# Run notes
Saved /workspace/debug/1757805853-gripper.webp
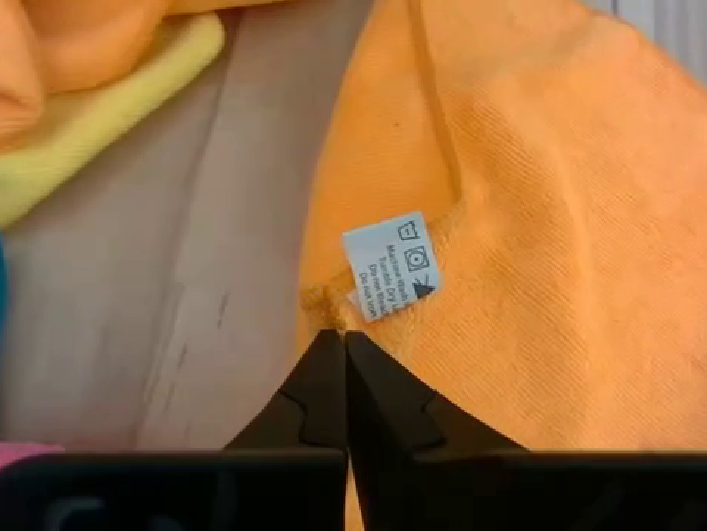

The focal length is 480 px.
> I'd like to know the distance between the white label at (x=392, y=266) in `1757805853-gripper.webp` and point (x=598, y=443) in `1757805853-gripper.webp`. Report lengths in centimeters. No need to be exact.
12 cm
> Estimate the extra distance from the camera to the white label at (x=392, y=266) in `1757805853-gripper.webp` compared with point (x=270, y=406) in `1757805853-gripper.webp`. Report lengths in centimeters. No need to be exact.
6 cm
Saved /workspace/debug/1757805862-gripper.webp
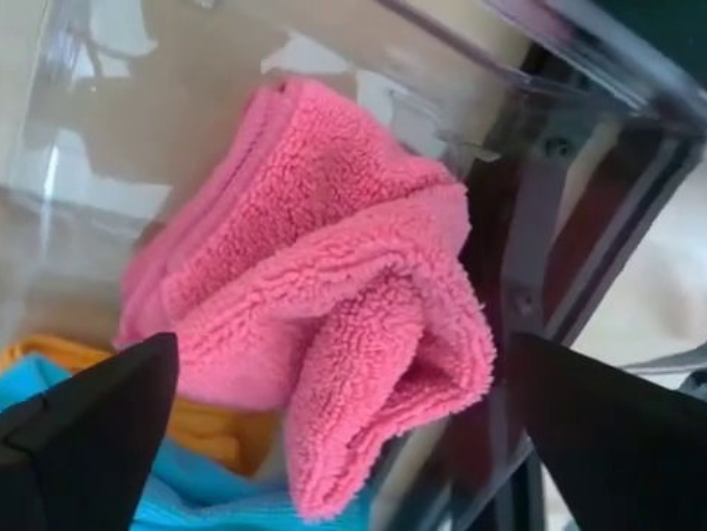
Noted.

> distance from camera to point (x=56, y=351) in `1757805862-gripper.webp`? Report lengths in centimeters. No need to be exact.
17 cm
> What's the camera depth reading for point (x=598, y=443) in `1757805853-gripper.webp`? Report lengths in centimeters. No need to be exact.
18 cm
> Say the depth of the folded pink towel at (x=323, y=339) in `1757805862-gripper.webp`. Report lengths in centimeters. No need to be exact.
13 cm
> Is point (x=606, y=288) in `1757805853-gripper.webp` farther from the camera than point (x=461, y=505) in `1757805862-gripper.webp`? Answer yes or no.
yes
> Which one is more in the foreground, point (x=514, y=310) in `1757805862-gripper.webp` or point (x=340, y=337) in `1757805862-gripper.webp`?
point (x=340, y=337) in `1757805862-gripper.webp`
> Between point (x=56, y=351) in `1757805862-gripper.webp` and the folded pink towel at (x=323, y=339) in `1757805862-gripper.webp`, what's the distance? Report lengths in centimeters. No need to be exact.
11 cm
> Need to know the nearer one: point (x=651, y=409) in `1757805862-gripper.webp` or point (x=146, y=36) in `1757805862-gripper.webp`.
point (x=651, y=409) in `1757805862-gripper.webp`
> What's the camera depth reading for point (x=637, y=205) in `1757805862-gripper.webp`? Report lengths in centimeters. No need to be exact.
20 cm
